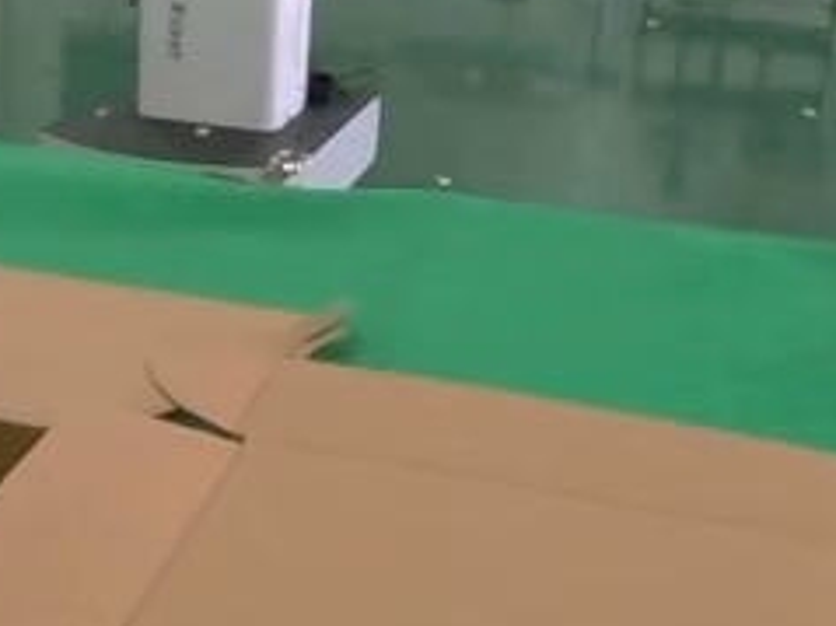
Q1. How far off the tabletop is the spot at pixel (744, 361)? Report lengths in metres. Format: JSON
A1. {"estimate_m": 0.000}

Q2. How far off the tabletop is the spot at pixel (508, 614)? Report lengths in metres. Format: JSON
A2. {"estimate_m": 0.054}

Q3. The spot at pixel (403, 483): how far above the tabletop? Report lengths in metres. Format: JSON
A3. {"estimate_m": 0.059}

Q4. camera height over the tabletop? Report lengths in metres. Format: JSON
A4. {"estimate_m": 0.277}

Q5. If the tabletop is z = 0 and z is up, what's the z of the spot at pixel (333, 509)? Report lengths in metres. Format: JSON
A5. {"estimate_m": 0.058}

